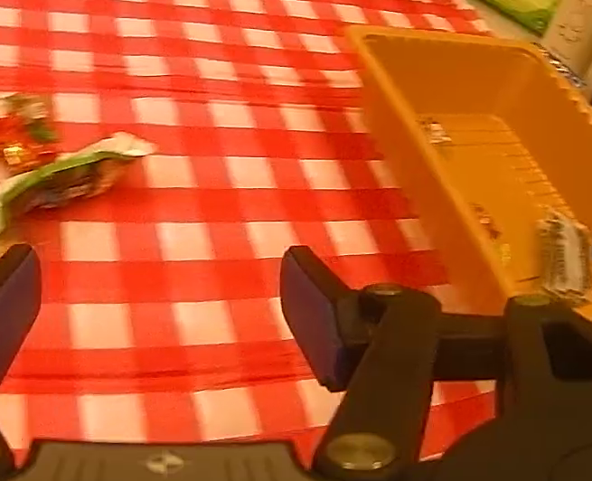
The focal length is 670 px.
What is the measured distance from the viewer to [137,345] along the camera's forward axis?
332 mm

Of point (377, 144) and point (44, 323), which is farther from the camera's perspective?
point (377, 144)

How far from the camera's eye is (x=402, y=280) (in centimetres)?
42.4

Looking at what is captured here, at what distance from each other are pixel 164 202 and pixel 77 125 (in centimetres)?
8.2

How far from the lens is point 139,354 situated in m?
0.330

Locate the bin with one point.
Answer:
(398, 84)

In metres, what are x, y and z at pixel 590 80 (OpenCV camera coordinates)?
(0.346, -0.163, 0.713)

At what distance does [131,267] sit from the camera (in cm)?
36.2

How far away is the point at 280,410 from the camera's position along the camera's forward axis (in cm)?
33.7

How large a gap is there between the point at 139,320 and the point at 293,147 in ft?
0.609

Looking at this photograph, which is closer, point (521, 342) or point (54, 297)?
point (521, 342)

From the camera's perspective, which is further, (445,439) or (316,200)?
(316,200)

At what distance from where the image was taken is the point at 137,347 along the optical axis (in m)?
0.332

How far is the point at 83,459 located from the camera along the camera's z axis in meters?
0.063

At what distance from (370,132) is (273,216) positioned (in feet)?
0.420

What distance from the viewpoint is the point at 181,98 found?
46.6 centimetres

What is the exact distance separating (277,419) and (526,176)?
0.322 meters

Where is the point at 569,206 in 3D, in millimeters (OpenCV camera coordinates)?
(228, -18, 529)
